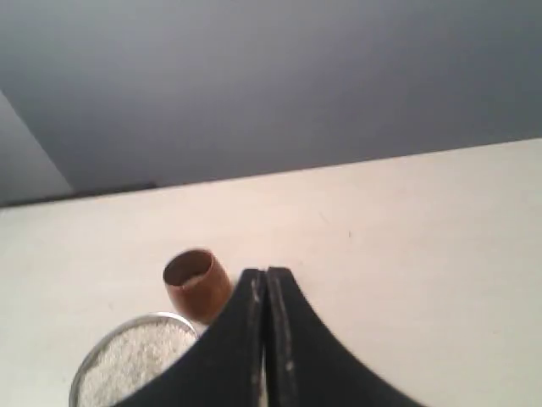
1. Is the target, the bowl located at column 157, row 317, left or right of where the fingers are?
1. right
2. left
2
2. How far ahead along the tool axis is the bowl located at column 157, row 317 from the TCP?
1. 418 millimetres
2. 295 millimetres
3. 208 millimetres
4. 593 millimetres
2
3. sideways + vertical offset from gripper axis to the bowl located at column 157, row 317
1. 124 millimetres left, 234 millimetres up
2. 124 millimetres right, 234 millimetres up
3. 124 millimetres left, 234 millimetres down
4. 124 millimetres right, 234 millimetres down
3
